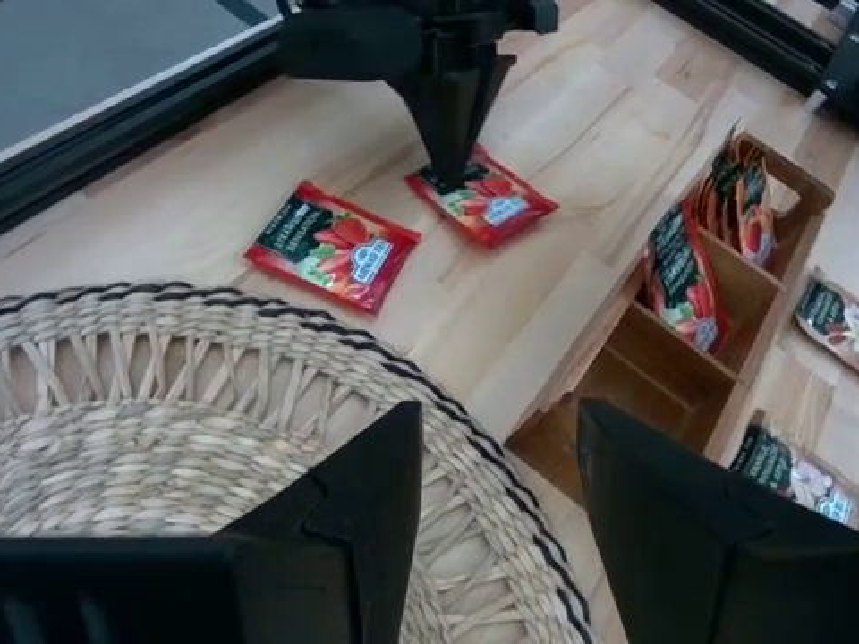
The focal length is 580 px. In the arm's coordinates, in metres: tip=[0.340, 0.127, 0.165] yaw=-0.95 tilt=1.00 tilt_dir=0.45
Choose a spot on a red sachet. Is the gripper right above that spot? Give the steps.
Red sachet: at (326, 244)
Going straight down, the gripper lands at: (378, 597)
Gap right in the picture ≈ -0.043 m
Gap up in the picture ≈ 0.172 m
Picture right, in the arm's axes = (cos(yaw), sin(yaw)) = (cos(-0.95), sin(-0.95)) = (0.582, -0.813)
Picture up, in the arm's axes = (-sin(yaw), cos(yaw)) = (0.813, 0.582)
Move = gap right * picture right + gap up * picture up = -0.043 * (0.582, -0.813) + 0.172 * (0.813, 0.582) = (0.115, 0.135) m
Target = tip + move = (0.340, 0.127) + (0.115, 0.135) = (0.455, 0.262) m
Distance to move = sqrt(0.115^2 + 0.135^2) = 0.177 m
Lined up (within 0.02 m)? 0.177 >= 0.02, so no
